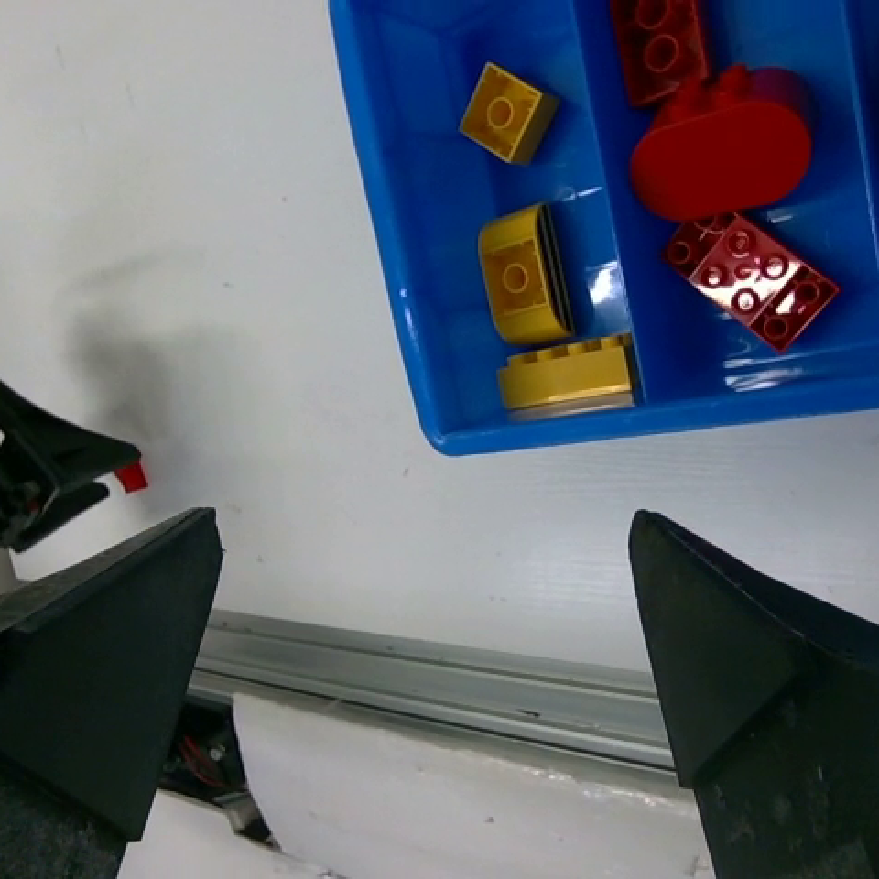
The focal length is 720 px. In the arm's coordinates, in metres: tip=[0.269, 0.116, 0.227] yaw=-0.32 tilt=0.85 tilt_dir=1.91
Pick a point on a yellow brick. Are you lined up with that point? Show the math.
Yellow brick: pixel (510, 114)
Going straight down, the gripper lands at: (644, 420)
Gap right in the image ≈ -0.089 m
Gap up in the image ≈ 0.117 m
Image right, in the arm's axes = (cos(yaw), sin(yaw)) = (cos(-0.32), sin(-0.32)) = (0.949, -0.315)
Image up, in the arm's axes = (-sin(yaw), cos(yaw)) = (0.315, 0.949)
Move = gap right * image right + gap up * image up = -0.089 * (0.949, -0.315) + 0.117 * (0.315, 0.949) = (-0.048, 0.139) m
Goal = tip + move = (0.269, 0.116) + (-0.048, 0.139) = (0.221, 0.255) m
Distance to move = sqrt((-0.048)^2 + 0.139^2) = 0.147 m
Lined up (within 0.02 m)? 0.147 >= 0.02, so no
